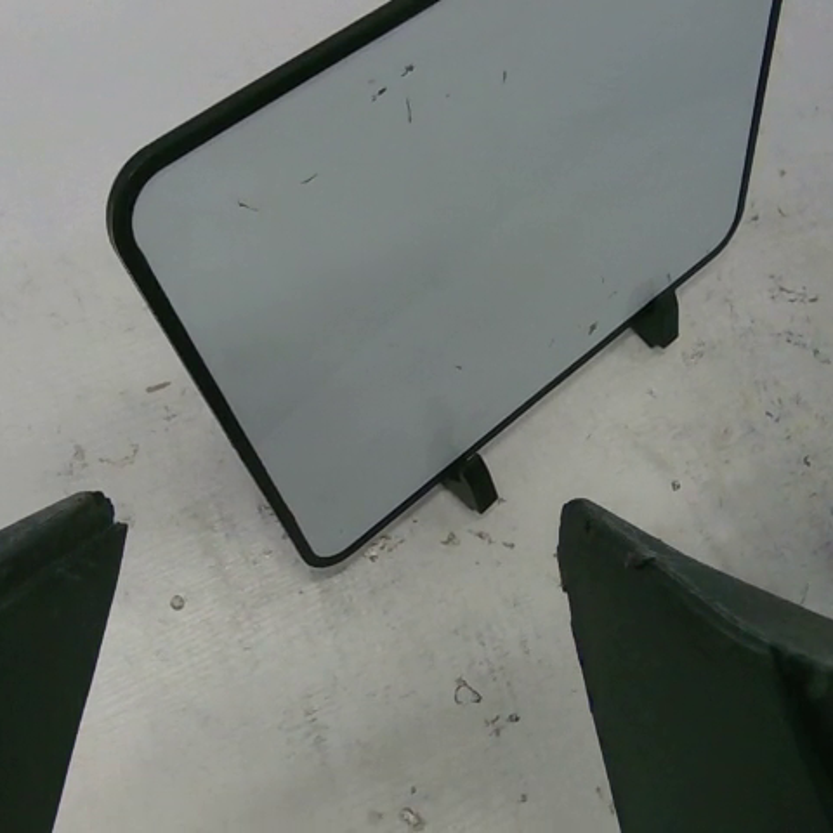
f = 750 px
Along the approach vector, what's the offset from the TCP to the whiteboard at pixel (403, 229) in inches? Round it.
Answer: 5 inches.
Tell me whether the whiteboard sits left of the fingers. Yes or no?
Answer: No.
